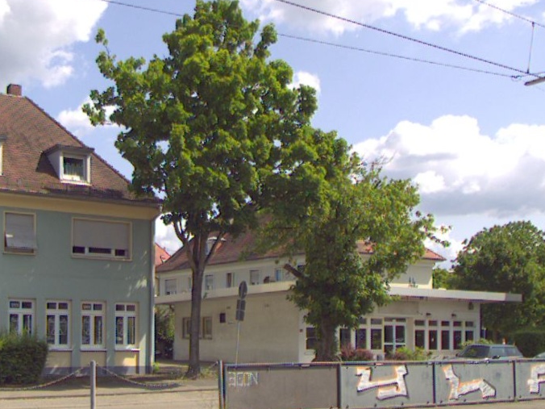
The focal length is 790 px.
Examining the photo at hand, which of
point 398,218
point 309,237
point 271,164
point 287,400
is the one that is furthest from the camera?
point 398,218

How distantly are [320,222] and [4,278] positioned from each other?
12.3m

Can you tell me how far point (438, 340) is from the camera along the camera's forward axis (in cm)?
4623

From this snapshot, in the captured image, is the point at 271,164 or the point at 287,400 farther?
the point at 271,164

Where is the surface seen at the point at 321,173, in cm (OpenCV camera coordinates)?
(160, -102, 2876)

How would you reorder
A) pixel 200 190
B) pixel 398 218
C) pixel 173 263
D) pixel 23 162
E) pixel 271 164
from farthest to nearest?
pixel 173 263 > pixel 398 218 > pixel 23 162 > pixel 271 164 > pixel 200 190

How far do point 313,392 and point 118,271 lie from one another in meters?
16.5

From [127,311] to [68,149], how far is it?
6276mm

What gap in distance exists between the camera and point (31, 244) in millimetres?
26909

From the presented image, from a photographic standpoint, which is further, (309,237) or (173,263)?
(173,263)

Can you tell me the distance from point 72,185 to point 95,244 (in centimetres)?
227

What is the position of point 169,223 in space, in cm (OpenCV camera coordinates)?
(-349, 60, 2687)

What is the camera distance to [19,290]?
26646 mm

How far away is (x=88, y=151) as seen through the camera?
104ft

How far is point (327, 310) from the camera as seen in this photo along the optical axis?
3128 centimetres

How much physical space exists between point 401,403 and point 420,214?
18680 mm

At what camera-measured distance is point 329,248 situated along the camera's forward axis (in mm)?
31743

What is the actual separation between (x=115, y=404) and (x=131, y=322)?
12.2 metres

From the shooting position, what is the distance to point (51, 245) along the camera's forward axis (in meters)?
27.6

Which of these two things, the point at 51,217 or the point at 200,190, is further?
the point at 51,217

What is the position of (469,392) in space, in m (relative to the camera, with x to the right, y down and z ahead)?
(3.98, 3.71, 16.76)

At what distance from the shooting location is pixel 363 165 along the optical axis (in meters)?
33.6

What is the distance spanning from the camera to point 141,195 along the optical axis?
1175 inches
